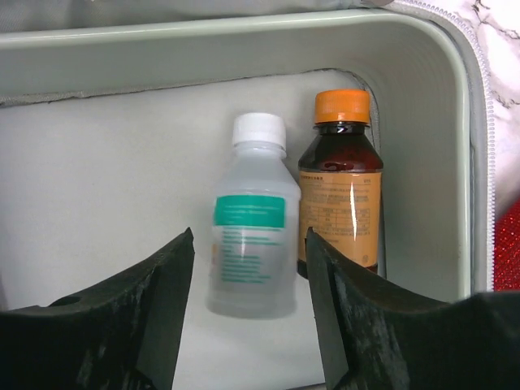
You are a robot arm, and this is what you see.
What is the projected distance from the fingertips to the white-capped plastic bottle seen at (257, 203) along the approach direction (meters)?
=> 0.015 m
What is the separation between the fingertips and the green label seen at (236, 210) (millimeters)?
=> 16 mm
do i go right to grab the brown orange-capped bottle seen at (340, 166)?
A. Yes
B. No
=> A
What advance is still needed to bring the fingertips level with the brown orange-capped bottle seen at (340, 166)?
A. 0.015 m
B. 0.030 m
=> B
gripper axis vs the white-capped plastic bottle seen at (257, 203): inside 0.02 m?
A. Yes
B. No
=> A
